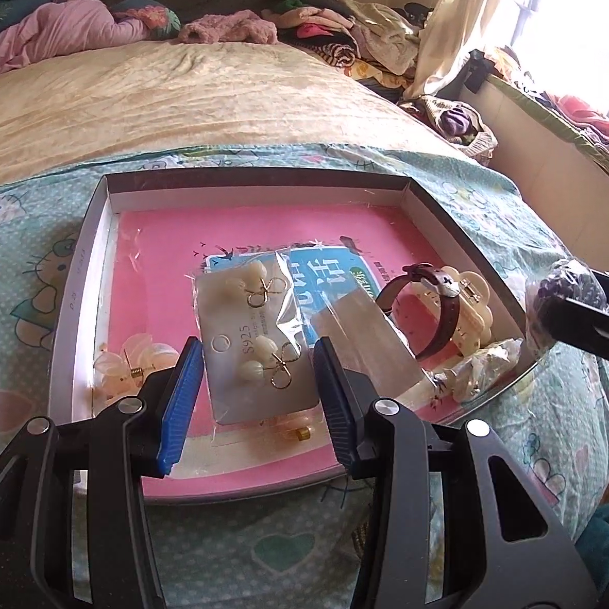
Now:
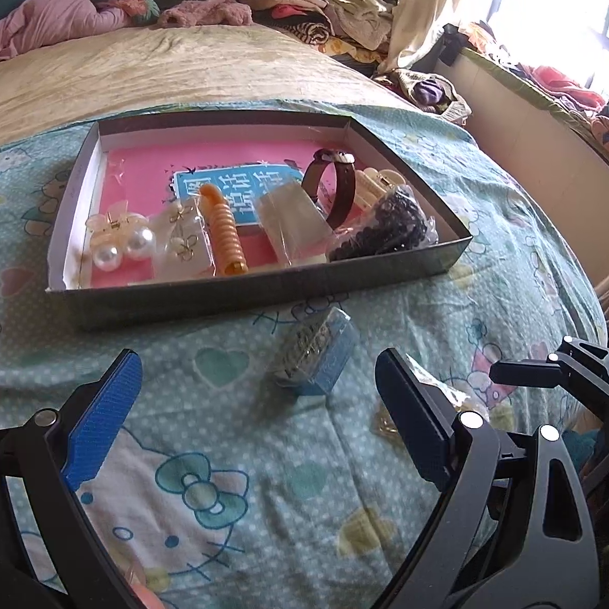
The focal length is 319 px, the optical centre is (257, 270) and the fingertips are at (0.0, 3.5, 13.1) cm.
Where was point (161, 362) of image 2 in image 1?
[215, 558]
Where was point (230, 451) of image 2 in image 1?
out of view
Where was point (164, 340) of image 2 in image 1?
[217, 535]
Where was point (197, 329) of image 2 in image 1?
[256, 517]
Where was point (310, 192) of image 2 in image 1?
[386, 308]
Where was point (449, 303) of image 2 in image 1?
[511, 424]
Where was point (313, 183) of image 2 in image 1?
[391, 293]
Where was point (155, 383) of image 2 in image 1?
[207, 573]
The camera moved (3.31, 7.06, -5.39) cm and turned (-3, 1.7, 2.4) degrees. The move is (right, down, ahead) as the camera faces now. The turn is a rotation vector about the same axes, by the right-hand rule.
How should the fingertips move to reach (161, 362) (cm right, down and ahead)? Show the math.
In image 1: (215, 558)
Lens distortion: too large to triangulate
Depth by eye ≈ 15.3 cm
Right of the camera ≈ -4.9 cm
Down from the camera ≈ 4.7 cm
Offset = (right, down, depth) - fingertips = (-4.9, 4.7, 15.3) - (0.0, 3.5, 13.1) = (-4.9, 1.2, 2.2) cm
Between the fingers? no
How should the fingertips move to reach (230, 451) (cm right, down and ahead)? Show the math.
In image 1: out of view, so can't triangulate
Depth by eye ≈ 13.9 cm
Right of the camera ≈ -1.3 cm
Down from the camera ≈ 8.9 cm
Offset = (right, down, depth) - fingertips = (-1.3, 8.9, 13.9) - (0.0, 3.5, 13.1) = (-1.3, 5.4, 0.8) cm
Between the fingers? no
